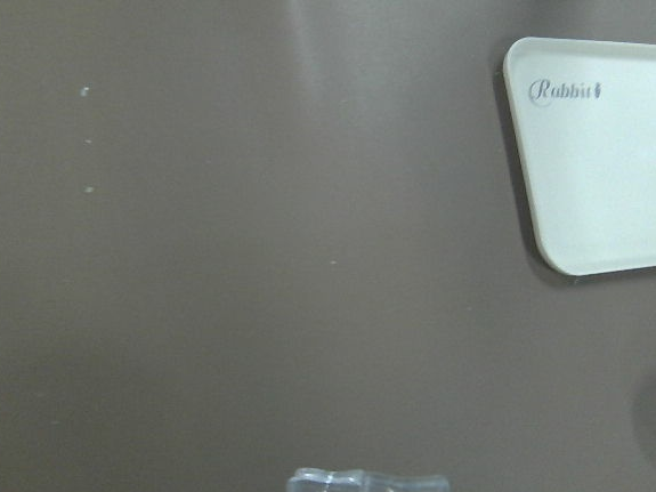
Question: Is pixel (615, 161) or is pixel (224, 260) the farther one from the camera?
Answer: Pixel (615, 161)

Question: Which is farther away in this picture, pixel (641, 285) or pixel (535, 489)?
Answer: Pixel (641, 285)

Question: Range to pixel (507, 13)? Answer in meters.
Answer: 0.499 meters

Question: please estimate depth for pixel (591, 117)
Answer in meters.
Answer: 0.503 meters

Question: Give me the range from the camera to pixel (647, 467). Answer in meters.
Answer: 0.442 meters

